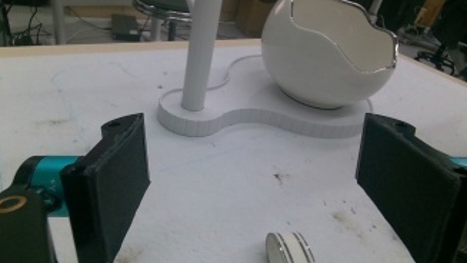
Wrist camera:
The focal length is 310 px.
Compared to 270 mm, is the white egg-shaped bowl located at (329, 55) wider?
no
Quick one: depth of the white egg-shaped bowl located at (329, 55)? Roughly is fine.
260 mm
